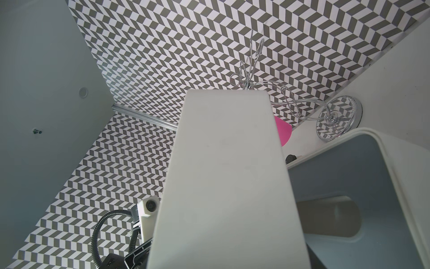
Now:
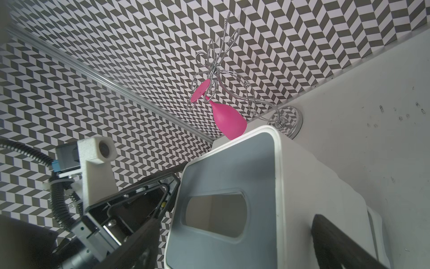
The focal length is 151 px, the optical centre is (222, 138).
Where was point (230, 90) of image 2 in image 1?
[269, 101]
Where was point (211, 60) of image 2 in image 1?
[244, 78]
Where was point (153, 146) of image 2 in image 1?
hidden
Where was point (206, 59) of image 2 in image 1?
[240, 80]
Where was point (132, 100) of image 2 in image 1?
hidden
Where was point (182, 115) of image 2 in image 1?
hidden
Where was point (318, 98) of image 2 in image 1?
[378, 76]
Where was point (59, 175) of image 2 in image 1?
moved
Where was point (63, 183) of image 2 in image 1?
moved
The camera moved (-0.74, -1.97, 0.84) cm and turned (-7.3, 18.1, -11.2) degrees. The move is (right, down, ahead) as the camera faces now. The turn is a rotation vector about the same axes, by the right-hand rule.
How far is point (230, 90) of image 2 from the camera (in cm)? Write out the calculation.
Same point in image 1: (269, 101)
Lens distortion: small
With the camera's turn undone = (269, 101) rotated by (7.3, -18.1, 11.2) degrees = (229, 88)
Shift in y = 88 - 90 = -2 px, too small to triangulate
Depth by eye ≈ 64.2 cm
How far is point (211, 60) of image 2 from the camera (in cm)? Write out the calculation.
Same point in image 1: (244, 78)
Lens distortion: small, but non-square pixels can throw off triangulation
Depth by eye ≈ 53.9 cm
